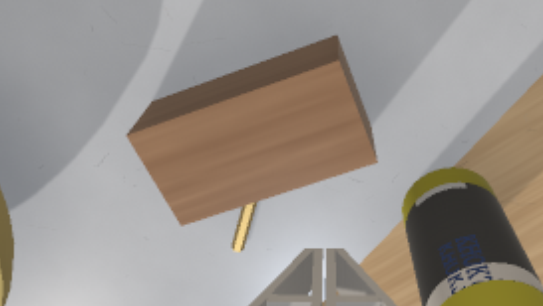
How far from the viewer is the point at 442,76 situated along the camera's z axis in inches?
9.57

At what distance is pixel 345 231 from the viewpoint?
289 mm

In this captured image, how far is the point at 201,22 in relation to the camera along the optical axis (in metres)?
0.24

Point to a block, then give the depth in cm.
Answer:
(255,132), 22.5 cm

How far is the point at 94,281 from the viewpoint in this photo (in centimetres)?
32.0

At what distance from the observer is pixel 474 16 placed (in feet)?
0.75

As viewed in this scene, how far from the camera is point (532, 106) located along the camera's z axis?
0.25 m
